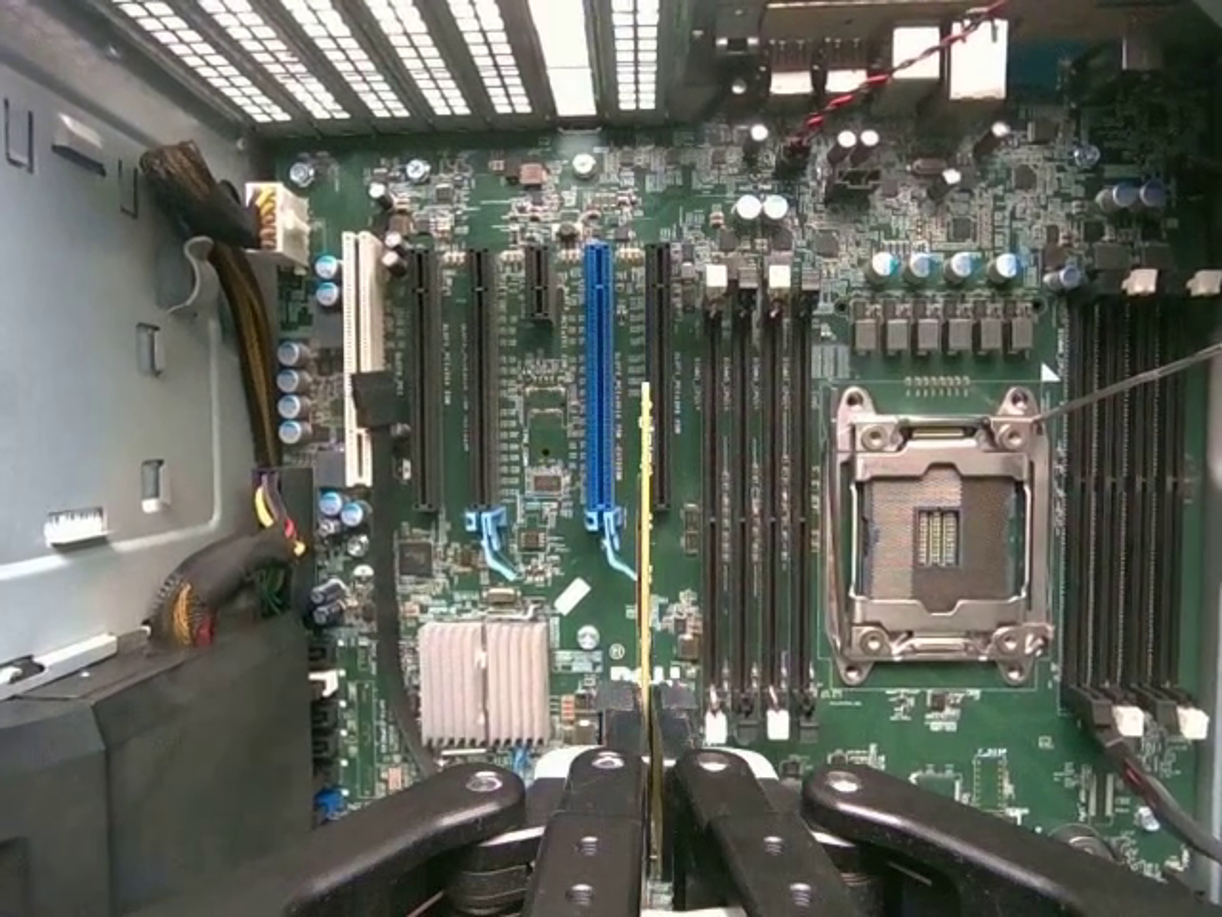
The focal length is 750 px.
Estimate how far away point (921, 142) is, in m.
0.255
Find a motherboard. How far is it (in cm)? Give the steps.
Pixel: (892, 583)
Edges: (314, 475), (1198, 475)
Size in the image = 1198 - 314 = 884 px
Real size: about 30.7 cm
Distance from the camera = focal length * real size / size in the image = 750 * 30.7 / 884 = 26.0 cm
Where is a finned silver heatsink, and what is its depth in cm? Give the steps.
Pixel: (485, 669)
Edges: (421, 683), (547, 683)
Size in the image = 547 - 421 = 126 px
Real size: about 4.4 cm
Distance from the camera = focal length * real size / size in the image = 750 * 4.4 / 126 = 26.2 cm
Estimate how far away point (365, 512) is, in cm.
26.4
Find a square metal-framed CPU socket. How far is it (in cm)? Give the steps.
Pixel: (940, 581)
Edges: (938, 417), (938, 661)
Size in the image = 661 - 417 = 244 px
Real size: about 8.4 cm
Distance from the camera = focal length * real size / size in the image = 750 * 8.4 / 244 = 25.8 cm
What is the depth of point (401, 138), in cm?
26.4
